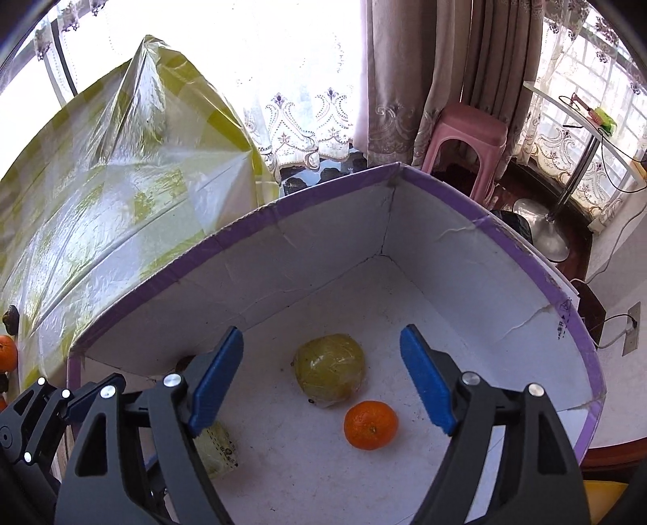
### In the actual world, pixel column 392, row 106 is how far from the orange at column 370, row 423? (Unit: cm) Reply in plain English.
The straight-line distance between pixel column 392, row 106 and the orange at column 370, row 423 is 96.3 centimeters.

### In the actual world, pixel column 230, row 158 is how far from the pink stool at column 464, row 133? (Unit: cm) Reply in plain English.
The straight-line distance between pixel column 230, row 158 and the pink stool at column 464, row 133 is 86.8 centimeters.

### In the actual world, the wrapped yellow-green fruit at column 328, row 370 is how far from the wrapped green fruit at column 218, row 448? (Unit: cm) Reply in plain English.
The straight-line distance between the wrapped yellow-green fruit at column 328, row 370 and the wrapped green fruit at column 218, row 448 is 11.0 centimeters.

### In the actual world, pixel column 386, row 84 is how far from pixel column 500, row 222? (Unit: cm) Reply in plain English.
The straight-line distance between pixel column 386, row 84 and pixel column 500, row 222 is 83.6 centimeters.

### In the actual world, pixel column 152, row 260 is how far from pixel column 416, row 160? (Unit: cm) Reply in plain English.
The straight-line distance between pixel column 152, row 260 and pixel column 416, row 160 is 107.0 centimeters.

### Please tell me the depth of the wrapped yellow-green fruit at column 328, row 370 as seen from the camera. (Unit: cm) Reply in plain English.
Along the camera's viewing axis, the wrapped yellow-green fruit at column 328, row 370 is 17.8 centimeters out.

